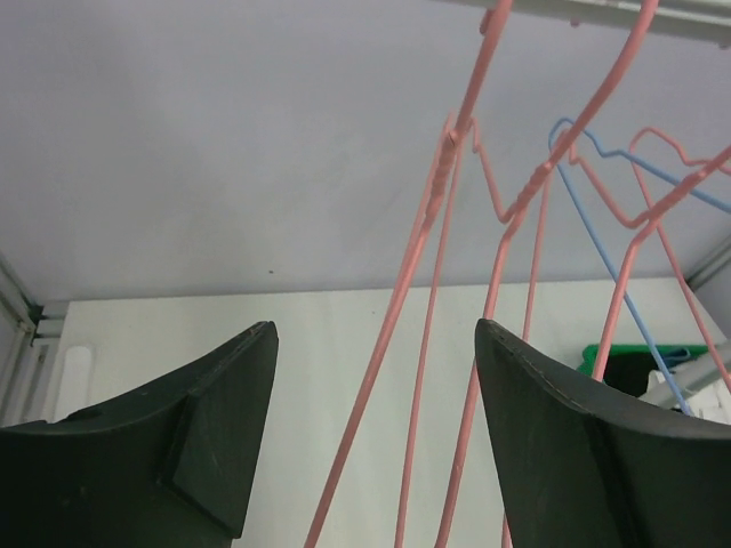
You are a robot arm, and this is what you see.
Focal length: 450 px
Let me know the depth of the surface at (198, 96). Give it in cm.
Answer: About 44.2 centimetres.
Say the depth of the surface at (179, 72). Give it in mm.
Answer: About 420 millimetres.
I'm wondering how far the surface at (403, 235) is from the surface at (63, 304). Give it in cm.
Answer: About 50.4 centimetres.
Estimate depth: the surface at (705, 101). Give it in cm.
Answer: About 56.2 centimetres.
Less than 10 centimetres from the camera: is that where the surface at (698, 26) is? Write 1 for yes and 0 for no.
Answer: 0
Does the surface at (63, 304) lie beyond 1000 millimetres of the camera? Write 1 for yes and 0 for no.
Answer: 0
